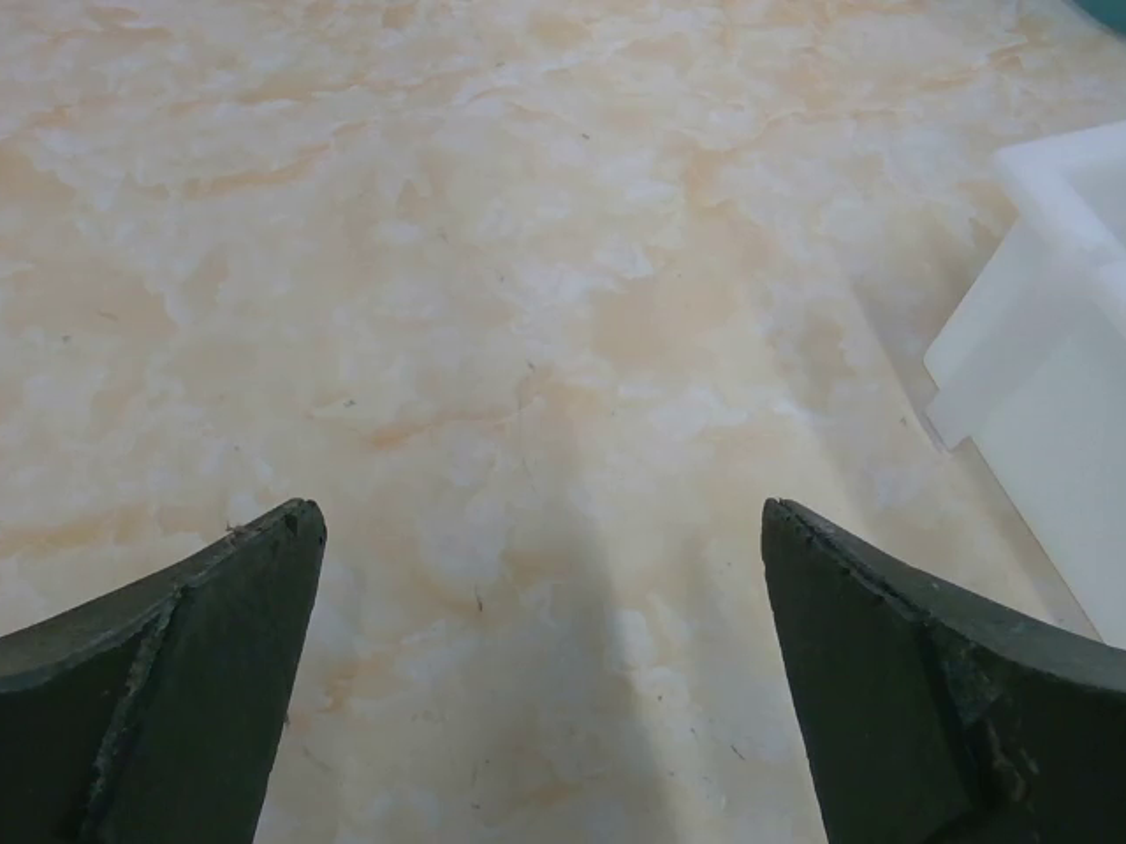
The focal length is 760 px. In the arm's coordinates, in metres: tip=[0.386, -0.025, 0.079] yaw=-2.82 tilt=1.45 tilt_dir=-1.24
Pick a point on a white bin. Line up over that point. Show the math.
White bin: pixel (1098, 359)
Going straight down, the gripper lands at: (552, 624)
Error right in the image ≈ 0.121 m
Error up in the image ≈ 0.035 m
Image right, in the arm's axes = (cos(yaw), sin(yaw)) = (cos(-2.82), sin(-2.82)) = (-0.949, -0.316)
Image up, in the arm's axes = (-sin(yaw), cos(yaw)) = (0.316, -0.949)
Move = error right * image right + error up * image up = 0.121 * (-0.949, -0.316) + 0.035 * (0.316, -0.949) = (-0.104, -0.071) m
New position = tip + move = (0.386, -0.025) + (-0.104, -0.071) = (0.282, -0.096) m
Distance to move = sqrt((-0.104)^2 + (-0.071)^2) = 0.126 m
Lined up already (within 0.02 m)? 0.126 >= 0.02, so no
